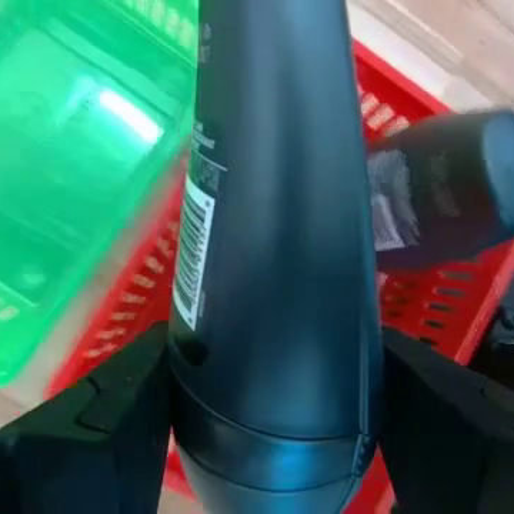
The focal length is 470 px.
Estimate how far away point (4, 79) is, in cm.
18.7
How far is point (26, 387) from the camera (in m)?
0.186
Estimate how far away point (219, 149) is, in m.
0.067
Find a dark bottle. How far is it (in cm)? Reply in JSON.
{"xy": [270, 186], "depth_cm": 6.4}
